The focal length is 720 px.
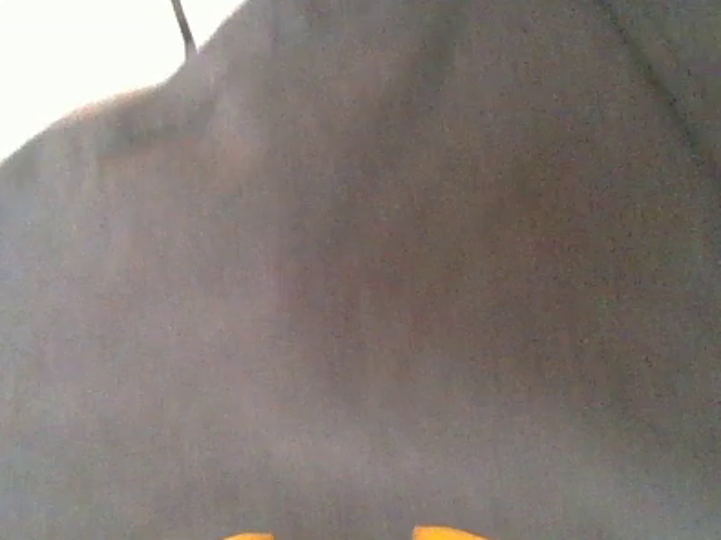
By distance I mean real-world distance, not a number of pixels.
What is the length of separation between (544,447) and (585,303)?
0.029 m

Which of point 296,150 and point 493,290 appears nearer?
point 493,290

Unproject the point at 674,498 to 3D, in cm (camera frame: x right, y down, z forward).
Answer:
(5.6, 4.1, 12.9)

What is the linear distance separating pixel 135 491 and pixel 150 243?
0.212 ft

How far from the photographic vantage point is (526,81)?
0.501 ft

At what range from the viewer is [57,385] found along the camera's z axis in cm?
19.6

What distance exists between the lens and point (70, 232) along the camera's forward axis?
0.203 meters

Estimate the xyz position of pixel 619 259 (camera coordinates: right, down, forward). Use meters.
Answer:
(0.049, -0.002, 0.140)

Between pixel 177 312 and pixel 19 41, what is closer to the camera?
pixel 177 312

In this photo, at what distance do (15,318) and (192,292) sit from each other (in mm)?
65

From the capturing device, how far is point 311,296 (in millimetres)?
167

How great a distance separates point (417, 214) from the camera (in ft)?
0.520

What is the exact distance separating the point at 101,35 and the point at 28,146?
0.040m

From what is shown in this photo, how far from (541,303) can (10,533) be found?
0.160 metres

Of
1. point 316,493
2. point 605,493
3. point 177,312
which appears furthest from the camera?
point 177,312

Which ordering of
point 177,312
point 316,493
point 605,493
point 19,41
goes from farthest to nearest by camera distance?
point 19,41
point 177,312
point 316,493
point 605,493

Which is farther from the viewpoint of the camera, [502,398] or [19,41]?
[19,41]

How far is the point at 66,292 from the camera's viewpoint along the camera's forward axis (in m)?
0.200

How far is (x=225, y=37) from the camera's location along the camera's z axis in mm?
189

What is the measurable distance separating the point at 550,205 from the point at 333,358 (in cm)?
5.7

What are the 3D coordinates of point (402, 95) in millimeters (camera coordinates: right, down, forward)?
(9, -39, 164)

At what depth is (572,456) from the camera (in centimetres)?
13.7

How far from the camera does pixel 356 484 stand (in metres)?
0.155
